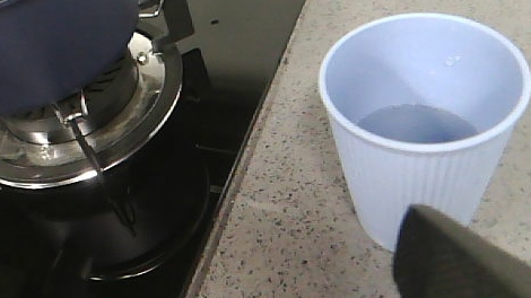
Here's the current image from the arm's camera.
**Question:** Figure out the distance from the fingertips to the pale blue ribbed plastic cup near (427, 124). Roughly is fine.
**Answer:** 21cm

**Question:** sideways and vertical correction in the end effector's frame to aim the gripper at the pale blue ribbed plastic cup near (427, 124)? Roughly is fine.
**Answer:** 13cm to the right; 4cm down

